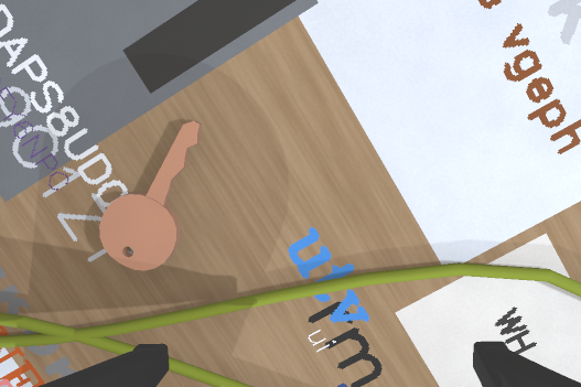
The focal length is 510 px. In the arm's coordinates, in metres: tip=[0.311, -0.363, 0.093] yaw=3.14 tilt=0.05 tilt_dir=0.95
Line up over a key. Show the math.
Key: pixel (149, 213)
Spot straight below the gripper: (331, 293)
Offset right in the picture ≈ -0.063 m
Offset up in the picture ≈ 0.031 m
Picture right, in the arm's axes = (cos(yaw), sin(yaw)) = (cos(3.14), sin(3.14)) = (-1.000, 0.002)
Picture up, in the arm's axes = (-sin(yaw), cos(yaw)) = (-0.002, -1.000)
Move = offset right * picture right + offset up * picture up = -0.063 * (-1.000, 0.002) + 0.031 * (-0.002, -1.000) = (0.063, -0.031) m
Target = tip + move = (0.311, -0.363) + (0.063, -0.031) = (0.374, -0.394) m
Length of the move = sqrt(0.063^2 + (-0.031)^2) = 0.070 m
Lined up already (within 0.02 m)? 0.070 >= 0.02, so no
